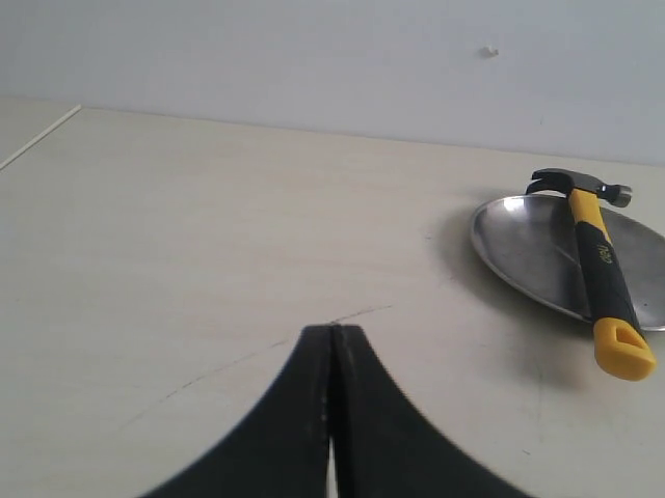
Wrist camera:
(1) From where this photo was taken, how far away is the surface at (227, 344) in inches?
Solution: Its depth is about 14.3 inches.
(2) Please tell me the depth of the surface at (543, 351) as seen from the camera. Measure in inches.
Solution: Close to 15.0 inches.
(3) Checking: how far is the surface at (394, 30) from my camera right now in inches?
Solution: About 24.2 inches.
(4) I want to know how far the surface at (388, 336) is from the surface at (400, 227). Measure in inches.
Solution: Looks like 6.0 inches.
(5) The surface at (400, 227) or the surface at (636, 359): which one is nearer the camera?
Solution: Going with the surface at (636, 359).
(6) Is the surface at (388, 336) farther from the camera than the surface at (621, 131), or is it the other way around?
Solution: The surface at (621, 131) lies farther out.
